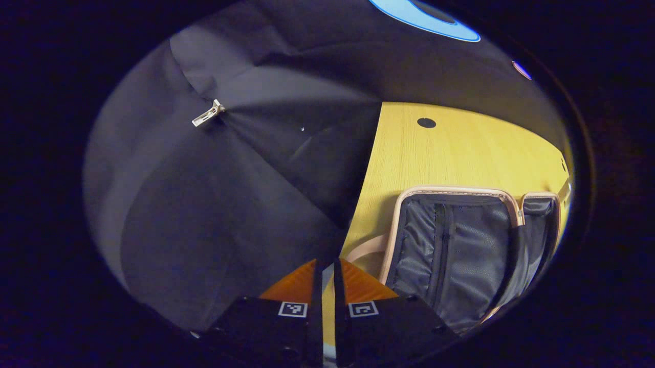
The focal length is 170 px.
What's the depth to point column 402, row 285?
15 cm

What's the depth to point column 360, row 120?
51 cm

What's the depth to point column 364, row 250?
22 cm

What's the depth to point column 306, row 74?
36 cm

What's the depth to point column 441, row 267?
16 cm

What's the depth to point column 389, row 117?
39 cm

